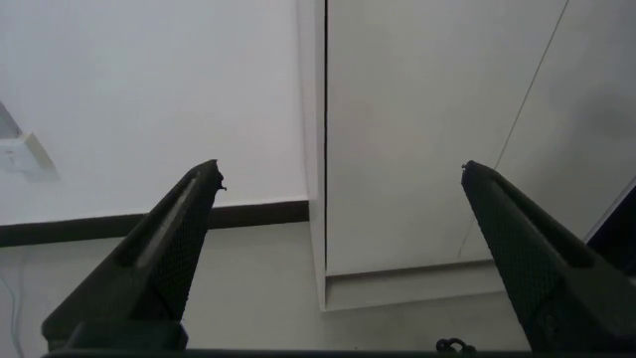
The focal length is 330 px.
- camera range to point <566, 197> (inches): 22.6
- depth reading for point <177, 98> (inches): 26.5
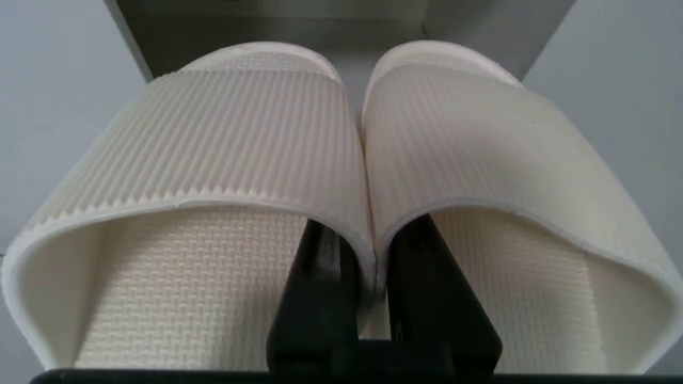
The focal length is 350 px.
- camera range to point <59, 335> (inches): 4.2
- depth reading for point <56, 324> (inches): 4.2
